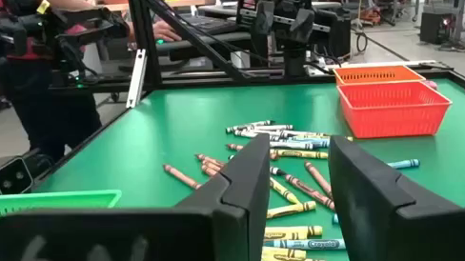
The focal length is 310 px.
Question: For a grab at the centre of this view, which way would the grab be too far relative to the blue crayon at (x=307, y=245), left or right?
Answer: Left

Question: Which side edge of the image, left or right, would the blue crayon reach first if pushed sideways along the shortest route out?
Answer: Right

